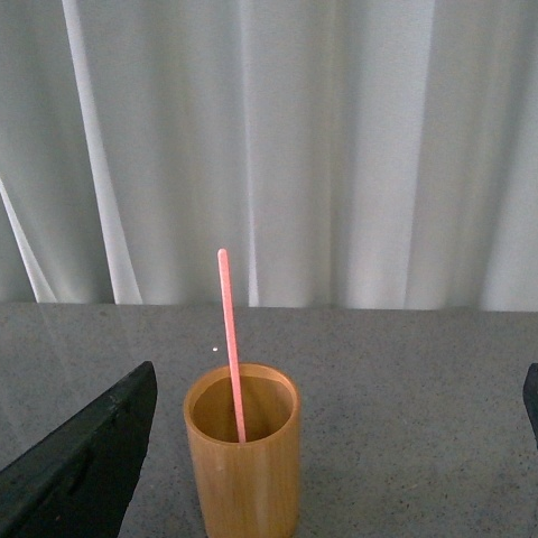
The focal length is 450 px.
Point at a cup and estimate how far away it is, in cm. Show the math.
Pixel: (248, 481)
Opposite edges: (191, 450), (298, 450)
Apparent size = 298 - 191 = 107 px
Actual size ~ 7.4 cm
Depth = focal length * actual size / apparent size = 450 * 7.4 / 107 = 31.1 cm
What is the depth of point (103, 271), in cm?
66.9
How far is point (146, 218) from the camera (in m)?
0.58
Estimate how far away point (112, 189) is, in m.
0.55
